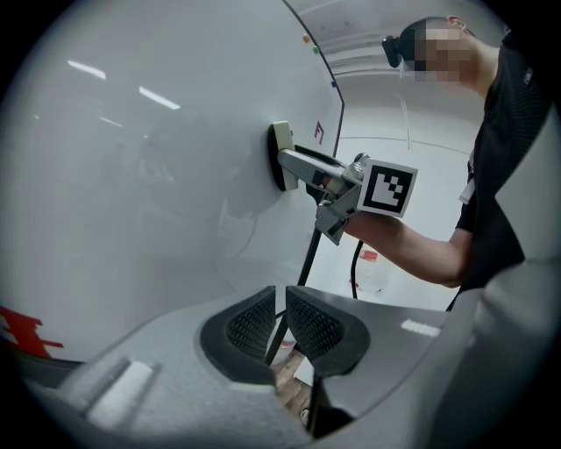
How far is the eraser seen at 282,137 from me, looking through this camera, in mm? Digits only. 177
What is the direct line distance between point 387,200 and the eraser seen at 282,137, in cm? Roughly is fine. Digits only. 17
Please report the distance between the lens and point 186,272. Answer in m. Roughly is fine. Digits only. 0.15
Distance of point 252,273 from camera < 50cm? yes
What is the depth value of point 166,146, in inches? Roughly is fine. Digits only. 4
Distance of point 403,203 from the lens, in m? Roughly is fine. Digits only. 0.13
